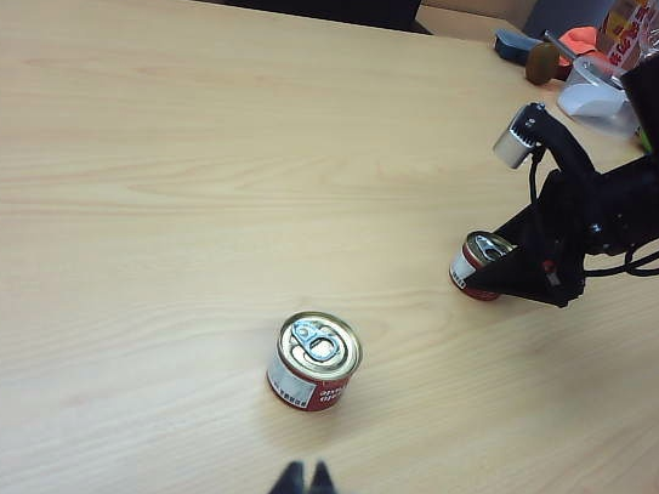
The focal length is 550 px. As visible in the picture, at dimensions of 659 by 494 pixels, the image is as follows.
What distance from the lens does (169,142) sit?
1.771 feet

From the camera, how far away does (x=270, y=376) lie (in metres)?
0.360

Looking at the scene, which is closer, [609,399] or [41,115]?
[609,399]

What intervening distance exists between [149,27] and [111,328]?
49.2 cm

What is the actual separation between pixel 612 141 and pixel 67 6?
83.2cm

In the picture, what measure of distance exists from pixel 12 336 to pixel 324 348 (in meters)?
0.185

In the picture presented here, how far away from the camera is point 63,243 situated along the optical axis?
406 mm

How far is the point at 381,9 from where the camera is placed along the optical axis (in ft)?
4.116

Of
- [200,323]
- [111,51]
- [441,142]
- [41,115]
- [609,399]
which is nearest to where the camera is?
[200,323]

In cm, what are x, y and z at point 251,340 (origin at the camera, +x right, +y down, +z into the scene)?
(-5.4, 6.5, 38.4)

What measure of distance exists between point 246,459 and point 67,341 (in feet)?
0.434

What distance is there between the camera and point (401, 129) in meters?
0.713

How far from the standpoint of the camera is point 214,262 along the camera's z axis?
433 millimetres

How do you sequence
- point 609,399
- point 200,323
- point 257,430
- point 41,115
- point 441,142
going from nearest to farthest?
1. point 257,430
2. point 200,323
3. point 609,399
4. point 41,115
5. point 441,142

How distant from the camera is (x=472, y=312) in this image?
47.4 centimetres

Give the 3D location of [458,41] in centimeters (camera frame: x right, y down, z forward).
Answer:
(25.5, -40.5, 109.3)

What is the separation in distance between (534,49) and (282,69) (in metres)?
0.524

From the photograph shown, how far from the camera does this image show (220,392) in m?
0.347

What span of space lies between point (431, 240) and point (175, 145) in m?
0.263

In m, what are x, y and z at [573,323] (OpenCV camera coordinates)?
(0.228, 0.072, 0.503)

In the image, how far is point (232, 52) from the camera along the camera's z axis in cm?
73.8

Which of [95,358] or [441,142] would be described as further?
[441,142]

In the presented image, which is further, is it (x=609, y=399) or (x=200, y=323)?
(x=609, y=399)
